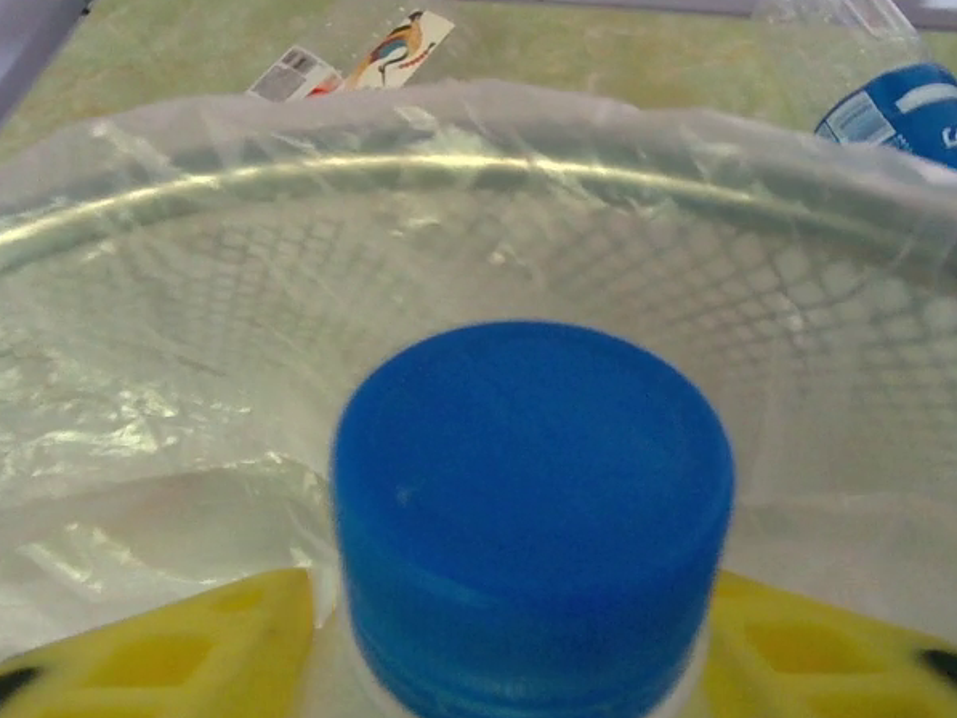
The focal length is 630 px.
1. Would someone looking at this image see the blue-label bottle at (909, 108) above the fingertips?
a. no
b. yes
b. yes
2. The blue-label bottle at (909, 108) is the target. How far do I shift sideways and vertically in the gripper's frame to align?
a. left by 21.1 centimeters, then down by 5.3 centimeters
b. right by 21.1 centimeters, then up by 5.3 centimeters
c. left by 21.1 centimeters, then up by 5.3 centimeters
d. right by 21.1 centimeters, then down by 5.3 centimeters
b. right by 21.1 centimeters, then up by 5.3 centimeters
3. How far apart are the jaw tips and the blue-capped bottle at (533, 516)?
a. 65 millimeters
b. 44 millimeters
b. 44 millimeters
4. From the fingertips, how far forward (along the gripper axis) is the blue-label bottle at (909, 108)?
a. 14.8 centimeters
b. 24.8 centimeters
b. 24.8 centimeters
